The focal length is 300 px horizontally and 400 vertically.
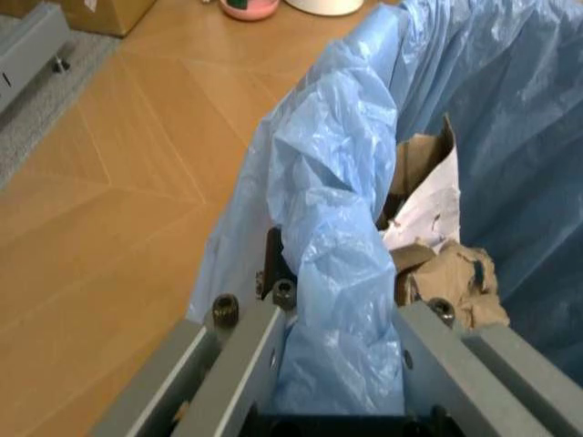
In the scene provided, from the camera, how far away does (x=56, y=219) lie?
0.553 m

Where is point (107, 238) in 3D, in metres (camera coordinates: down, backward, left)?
(0.024, -0.540, 0.334)

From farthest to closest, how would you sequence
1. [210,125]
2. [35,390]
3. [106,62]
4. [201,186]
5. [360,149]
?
[106,62] → [210,125] → [201,186] → [35,390] → [360,149]

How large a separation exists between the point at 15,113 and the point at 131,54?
301 millimetres

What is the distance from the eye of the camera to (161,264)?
0.521 meters

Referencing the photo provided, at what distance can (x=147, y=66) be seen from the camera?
82.5 centimetres

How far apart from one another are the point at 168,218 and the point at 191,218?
0.147ft

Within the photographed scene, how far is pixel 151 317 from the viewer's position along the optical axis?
1.548 ft

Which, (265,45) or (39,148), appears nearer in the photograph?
(39,148)

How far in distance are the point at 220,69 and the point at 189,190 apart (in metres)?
0.362

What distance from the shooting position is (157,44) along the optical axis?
34.95 inches

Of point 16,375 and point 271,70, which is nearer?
point 16,375

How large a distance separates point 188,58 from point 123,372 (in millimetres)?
678

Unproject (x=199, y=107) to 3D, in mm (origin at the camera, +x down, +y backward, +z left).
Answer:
(-215, -750, 230)

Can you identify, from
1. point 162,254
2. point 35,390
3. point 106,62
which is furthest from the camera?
point 106,62

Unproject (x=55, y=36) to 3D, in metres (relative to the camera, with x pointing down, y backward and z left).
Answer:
(-0.354, -0.756, 0.603)

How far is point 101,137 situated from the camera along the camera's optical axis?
672 mm

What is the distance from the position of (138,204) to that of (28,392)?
0.275 metres

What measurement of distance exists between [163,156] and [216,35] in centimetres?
43.9

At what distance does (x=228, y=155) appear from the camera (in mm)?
670

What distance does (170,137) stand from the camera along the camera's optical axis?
0.688m

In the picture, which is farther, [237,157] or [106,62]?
[106,62]

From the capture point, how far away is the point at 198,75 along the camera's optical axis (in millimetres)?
821
